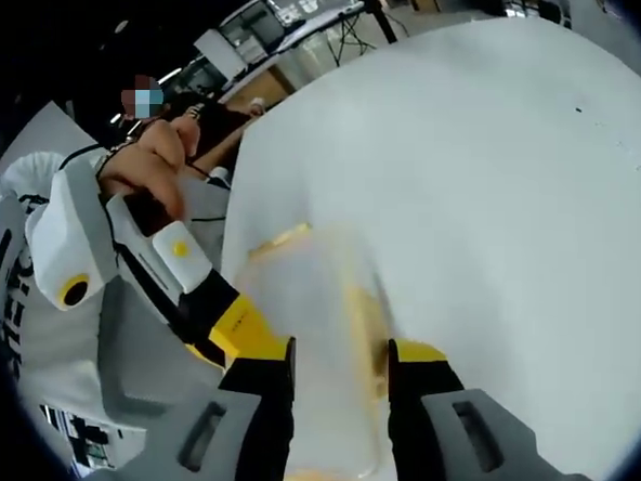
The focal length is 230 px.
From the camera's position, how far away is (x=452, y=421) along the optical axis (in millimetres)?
39

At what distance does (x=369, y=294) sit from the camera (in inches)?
7.45

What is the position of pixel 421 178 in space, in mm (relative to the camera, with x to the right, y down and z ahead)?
(101, -63, 210)

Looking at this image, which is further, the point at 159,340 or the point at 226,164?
the point at 226,164

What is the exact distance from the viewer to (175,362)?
23.1 centimetres

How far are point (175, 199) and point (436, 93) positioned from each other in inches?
13.51

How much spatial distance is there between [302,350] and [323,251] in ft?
0.33

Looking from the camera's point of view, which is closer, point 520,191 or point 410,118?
point 520,191

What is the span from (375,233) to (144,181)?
7.48 inches

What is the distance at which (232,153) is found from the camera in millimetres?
850

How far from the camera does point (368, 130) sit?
0.942ft

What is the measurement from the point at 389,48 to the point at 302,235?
54.1 cm

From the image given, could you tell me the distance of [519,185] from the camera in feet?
0.48

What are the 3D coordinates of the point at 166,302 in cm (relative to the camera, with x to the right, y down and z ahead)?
(-11.4, 4.5, 13.6)

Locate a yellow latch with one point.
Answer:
(363, 323)

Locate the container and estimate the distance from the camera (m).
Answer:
(312, 334), 0.202 m

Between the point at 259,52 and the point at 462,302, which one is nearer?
the point at 462,302

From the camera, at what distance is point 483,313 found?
0.13m

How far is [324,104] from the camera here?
15.72 inches
